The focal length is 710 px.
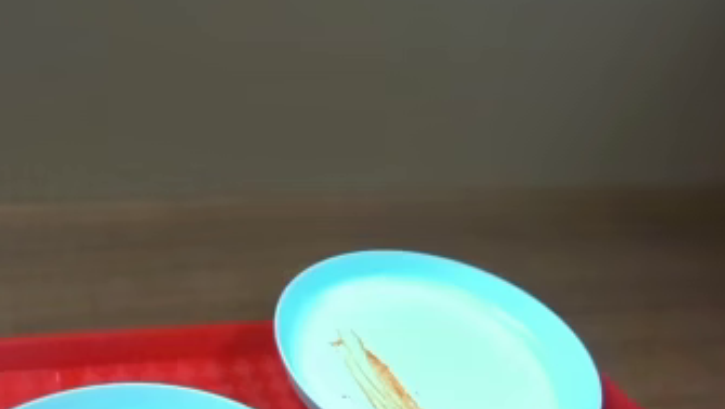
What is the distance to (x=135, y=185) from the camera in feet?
1.993

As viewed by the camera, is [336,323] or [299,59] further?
[299,59]

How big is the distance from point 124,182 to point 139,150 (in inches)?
1.29

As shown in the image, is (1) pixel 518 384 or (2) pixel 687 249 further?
(2) pixel 687 249

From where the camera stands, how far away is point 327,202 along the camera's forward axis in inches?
26.15

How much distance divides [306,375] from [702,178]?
0.657 meters

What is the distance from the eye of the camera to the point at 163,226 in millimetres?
569

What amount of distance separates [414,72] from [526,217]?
174 millimetres

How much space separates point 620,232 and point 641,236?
1.9 centimetres

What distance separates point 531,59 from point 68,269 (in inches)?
18.75

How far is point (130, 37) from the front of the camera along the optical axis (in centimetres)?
55.8

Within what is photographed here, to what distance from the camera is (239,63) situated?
1.984ft

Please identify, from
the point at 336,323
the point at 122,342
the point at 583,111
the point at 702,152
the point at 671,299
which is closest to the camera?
the point at 122,342

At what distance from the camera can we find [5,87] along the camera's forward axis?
0.532m

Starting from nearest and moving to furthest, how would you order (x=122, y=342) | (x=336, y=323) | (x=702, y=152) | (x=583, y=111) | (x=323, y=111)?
(x=122, y=342)
(x=336, y=323)
(x=323, y=111)
(x=583, y=111)
(x=702, y=152)

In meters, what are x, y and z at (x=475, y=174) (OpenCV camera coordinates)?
(0.111, -0.029, 0.752)

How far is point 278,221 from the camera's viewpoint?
60.7 centimetres

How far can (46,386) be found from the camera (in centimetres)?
35.8

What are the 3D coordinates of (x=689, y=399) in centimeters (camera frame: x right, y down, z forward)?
(20.0, 12.2, 45.9)

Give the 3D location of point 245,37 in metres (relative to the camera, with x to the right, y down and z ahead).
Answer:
(-0.099, -0.139, 0.597)

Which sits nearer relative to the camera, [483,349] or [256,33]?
[483,349]

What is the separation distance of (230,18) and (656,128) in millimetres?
486

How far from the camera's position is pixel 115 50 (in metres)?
0.557
